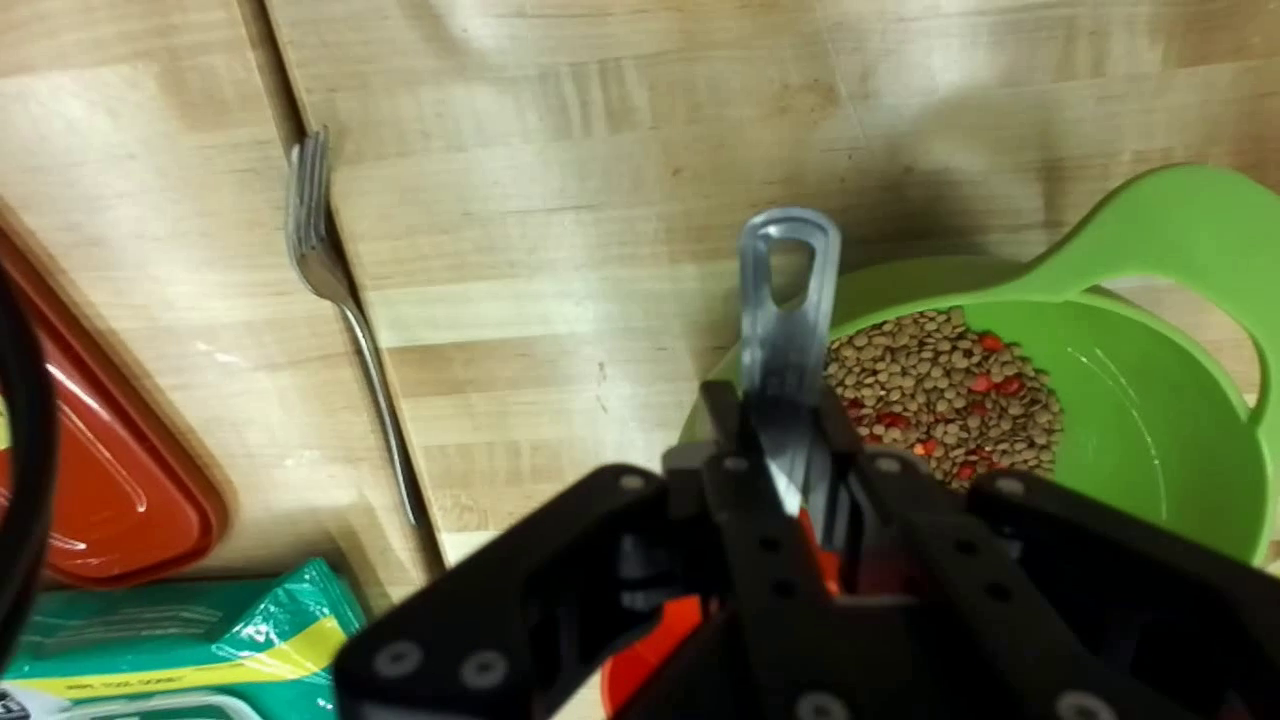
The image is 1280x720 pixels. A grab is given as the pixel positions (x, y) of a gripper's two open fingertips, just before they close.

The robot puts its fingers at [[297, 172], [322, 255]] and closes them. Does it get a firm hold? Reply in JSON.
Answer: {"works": false, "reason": "too_narrow"}

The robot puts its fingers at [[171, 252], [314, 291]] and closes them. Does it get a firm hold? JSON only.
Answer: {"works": false, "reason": "finger_hits_object"}

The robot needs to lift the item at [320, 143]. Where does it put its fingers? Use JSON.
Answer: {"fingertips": [[272, 218], [349, 225]]}

